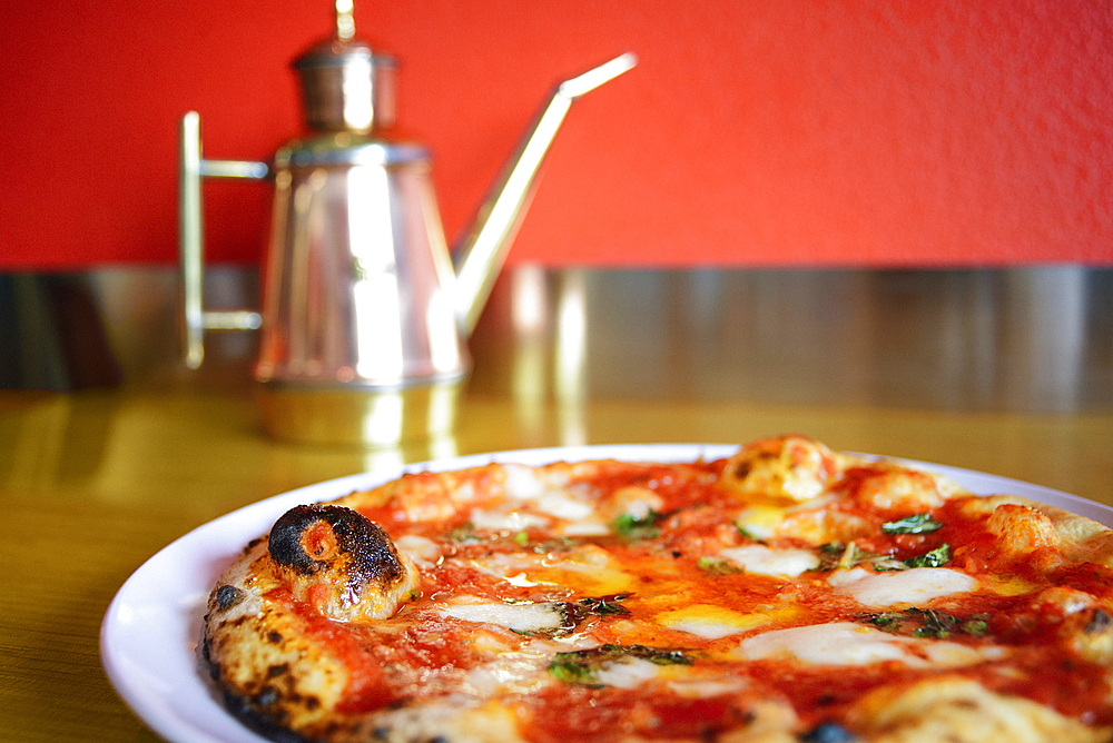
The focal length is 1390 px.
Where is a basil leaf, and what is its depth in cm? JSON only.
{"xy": [604, 657], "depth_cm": 32.5}
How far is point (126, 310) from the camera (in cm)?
75.8
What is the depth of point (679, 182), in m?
0.683
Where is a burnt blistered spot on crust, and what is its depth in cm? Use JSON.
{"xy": [335, 545], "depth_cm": 35.4}
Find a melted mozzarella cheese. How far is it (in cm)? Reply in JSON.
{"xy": [857, 646], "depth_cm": 32.2}
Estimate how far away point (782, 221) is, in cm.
67.3
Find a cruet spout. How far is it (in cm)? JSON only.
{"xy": [515, 197], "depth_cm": 61.8}
